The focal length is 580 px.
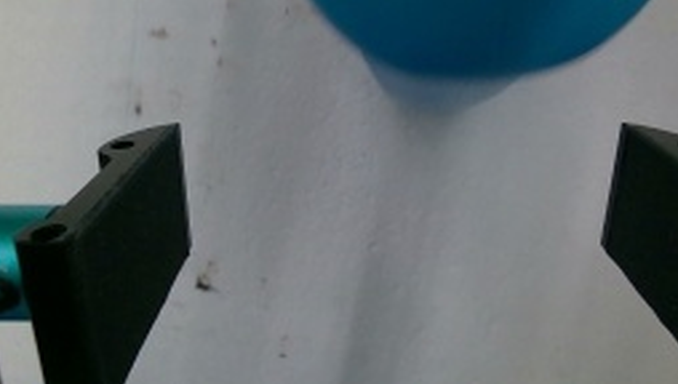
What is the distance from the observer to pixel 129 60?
0.234 m

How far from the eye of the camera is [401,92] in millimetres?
223

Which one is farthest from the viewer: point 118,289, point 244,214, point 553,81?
point 244,214

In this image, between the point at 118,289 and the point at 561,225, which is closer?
the point at 118,289

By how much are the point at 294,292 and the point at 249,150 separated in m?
0.060

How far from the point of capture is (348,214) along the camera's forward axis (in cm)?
23.1

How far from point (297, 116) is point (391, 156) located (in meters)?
0.040

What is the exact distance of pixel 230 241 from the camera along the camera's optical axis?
0.239 metres

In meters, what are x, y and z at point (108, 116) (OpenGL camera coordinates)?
(-0.095, 0.032, -0.238)

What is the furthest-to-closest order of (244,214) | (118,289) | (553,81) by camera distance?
(244,214)
(553,81)
(118,289)

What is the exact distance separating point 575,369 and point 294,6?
0.586 feet

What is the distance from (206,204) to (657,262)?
0.179 metres

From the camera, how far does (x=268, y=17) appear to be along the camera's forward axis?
0.226 m

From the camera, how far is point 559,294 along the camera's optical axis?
22.5cm

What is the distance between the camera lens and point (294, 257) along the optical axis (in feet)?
0.774

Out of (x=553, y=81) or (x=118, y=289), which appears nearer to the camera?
(x=118, y=289)

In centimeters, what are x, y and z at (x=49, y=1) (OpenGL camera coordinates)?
(-12.0, 7.9, -23.5)

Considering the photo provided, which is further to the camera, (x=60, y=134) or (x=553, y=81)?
(x=60, y=134)

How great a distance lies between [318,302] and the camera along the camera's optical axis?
23.7 cm

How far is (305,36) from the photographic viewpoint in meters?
0.225

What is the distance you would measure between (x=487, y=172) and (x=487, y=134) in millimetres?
14

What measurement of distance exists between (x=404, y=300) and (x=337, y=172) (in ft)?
0.187

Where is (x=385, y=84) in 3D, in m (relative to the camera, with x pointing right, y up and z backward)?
(0.018, 0.042, -0.223)
